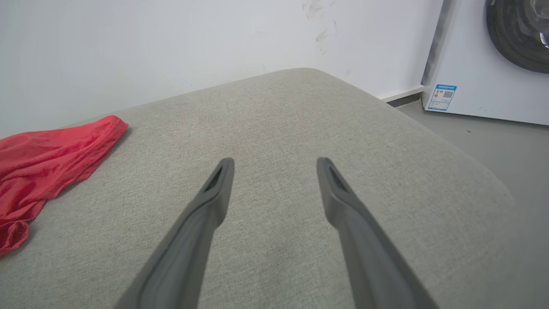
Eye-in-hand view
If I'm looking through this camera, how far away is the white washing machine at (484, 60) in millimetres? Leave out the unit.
668

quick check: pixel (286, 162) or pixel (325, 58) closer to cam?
pixel (286, 162)

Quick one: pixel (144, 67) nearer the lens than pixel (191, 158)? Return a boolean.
false

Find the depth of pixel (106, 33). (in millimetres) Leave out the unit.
499

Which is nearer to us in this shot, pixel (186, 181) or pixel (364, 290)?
pixel (364, 290)

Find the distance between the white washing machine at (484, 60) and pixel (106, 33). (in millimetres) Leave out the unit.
1126

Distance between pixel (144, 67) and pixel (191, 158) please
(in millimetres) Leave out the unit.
455

